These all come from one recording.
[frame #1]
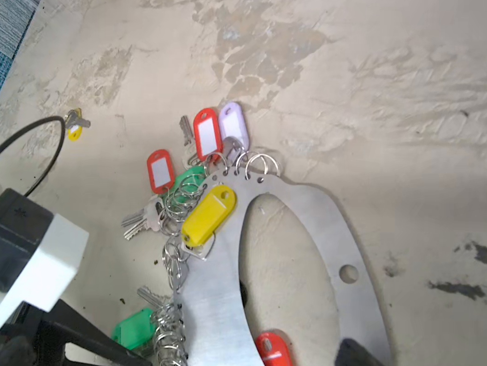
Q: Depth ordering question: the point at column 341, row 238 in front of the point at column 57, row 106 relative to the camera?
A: yes
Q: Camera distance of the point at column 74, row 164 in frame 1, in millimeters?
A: 339 mm
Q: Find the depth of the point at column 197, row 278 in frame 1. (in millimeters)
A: 219 mm
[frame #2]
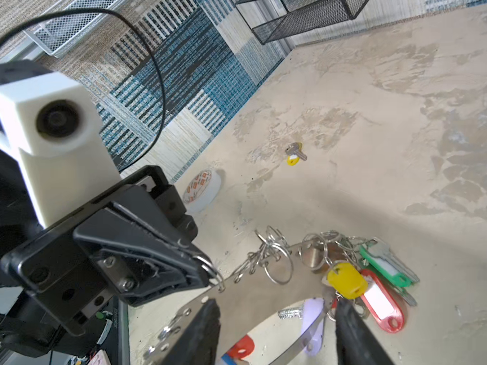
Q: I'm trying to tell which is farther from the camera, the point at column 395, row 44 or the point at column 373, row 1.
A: the point at column 373, row 1
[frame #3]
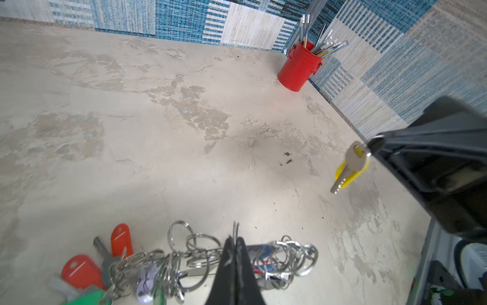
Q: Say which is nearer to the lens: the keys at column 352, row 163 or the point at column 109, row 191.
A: the keys at column 352, row 163
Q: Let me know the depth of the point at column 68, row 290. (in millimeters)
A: 163 mm
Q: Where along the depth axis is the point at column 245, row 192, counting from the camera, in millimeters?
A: 294 mm
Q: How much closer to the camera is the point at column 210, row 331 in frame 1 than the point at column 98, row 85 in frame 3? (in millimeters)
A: 96 mm
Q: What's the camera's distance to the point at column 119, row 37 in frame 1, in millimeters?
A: 386 mm
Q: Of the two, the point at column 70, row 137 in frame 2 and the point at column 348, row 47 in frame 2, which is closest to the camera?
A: the point at column 70, row 137 in frame 2
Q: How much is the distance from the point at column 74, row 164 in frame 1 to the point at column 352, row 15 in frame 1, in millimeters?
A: 307 mm
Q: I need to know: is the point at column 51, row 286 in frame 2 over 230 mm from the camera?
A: no
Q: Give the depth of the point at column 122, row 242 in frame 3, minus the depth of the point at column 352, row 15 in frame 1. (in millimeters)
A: -43 mm
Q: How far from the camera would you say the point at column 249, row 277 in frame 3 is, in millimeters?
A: 65 mm
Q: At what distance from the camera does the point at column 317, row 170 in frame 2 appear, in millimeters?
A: 344 mm
